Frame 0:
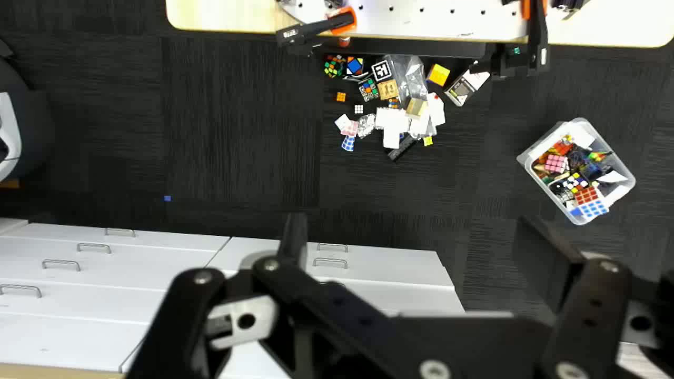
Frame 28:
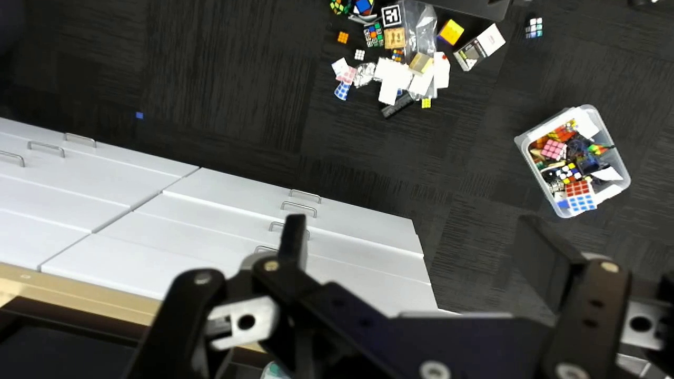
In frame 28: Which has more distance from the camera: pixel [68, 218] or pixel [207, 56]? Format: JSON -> {"answer": "pixel [207, 56]"}
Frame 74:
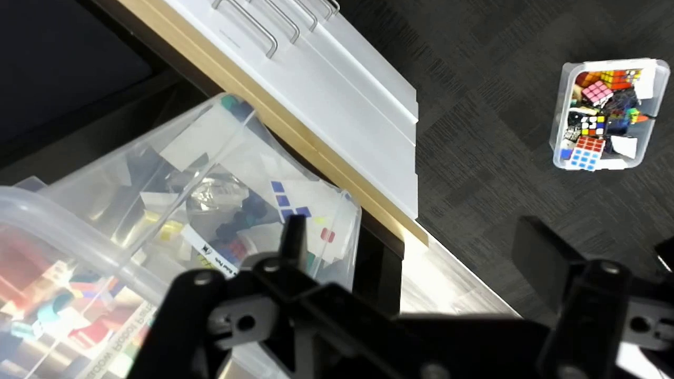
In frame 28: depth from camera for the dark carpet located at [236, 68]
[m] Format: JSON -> {"answer_m": 1.39}
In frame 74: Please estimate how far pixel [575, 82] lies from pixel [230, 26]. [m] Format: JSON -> {"answer_m": 1.06}
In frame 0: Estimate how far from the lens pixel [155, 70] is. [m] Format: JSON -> {"answer_m": 1.46}
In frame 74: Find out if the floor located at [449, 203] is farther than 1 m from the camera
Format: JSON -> {"answer": true}
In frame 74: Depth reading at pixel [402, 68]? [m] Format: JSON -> {"answer_m": 1.32}
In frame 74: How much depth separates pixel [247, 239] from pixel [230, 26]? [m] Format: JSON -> {"answer_m": 0.21}
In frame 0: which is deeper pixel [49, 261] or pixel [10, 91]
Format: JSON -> {"answer": "pixel [10, 91]"}
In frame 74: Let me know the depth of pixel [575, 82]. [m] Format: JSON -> {"answer_m": 1.17}
